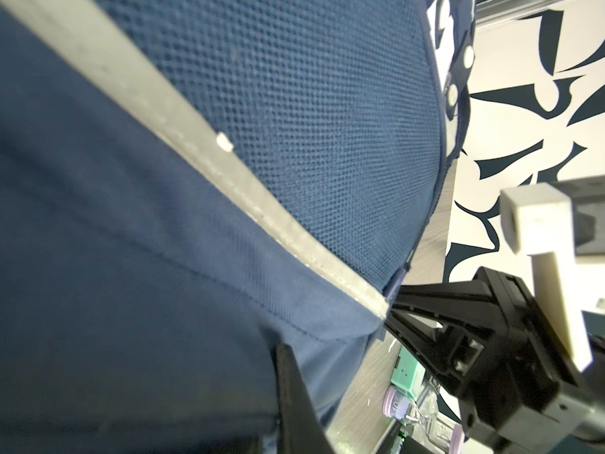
Input: The grey reflective strip at (70, 24), left of the hand or right of it?
Output: left
